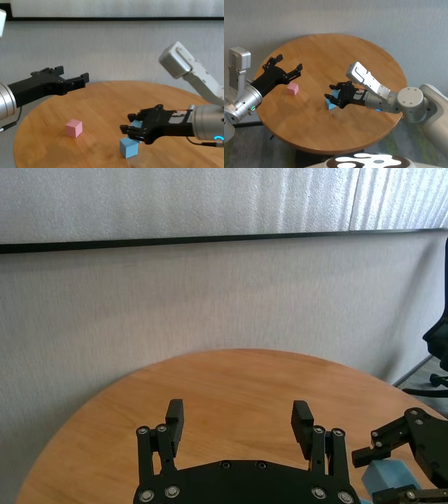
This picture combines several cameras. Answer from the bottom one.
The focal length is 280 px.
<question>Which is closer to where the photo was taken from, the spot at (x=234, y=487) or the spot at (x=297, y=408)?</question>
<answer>In the comparison between the spot at (x=234, y=487) and the spot at (x=297, y=408), the closer to the camera is the spot at (x=234, y=487).</answer>
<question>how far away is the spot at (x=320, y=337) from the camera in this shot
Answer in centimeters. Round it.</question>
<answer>Seen from the camera, the spot at (x=320, y=337) lies at a depth of 98 centimetres.</answer>
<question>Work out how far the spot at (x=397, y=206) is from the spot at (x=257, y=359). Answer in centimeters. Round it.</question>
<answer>The distance separating the spot at (x=397, y=206) and the spot at (x=257, y=359) is roughly 84 centimetres.</answer>
